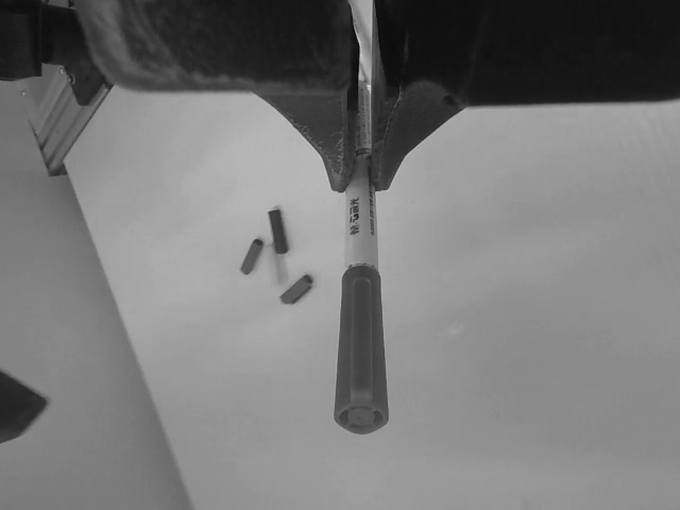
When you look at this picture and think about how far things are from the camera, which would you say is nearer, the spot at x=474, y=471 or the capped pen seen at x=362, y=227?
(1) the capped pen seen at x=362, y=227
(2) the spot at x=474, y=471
1
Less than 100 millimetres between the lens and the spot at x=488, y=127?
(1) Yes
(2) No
2
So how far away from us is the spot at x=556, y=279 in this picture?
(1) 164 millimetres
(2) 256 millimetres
2
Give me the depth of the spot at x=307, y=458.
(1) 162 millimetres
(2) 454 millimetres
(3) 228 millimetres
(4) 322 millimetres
2
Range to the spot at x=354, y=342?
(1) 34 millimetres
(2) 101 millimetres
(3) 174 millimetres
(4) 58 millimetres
2
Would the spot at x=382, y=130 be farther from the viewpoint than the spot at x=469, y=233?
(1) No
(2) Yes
1
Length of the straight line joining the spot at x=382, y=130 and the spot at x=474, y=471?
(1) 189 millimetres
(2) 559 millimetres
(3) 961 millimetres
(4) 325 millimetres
4
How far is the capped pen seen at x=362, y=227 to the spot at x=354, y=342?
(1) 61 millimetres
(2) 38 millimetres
2
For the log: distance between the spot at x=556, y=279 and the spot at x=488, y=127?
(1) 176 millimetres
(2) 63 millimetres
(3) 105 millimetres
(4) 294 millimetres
3
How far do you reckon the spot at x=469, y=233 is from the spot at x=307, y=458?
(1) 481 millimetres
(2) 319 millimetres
2
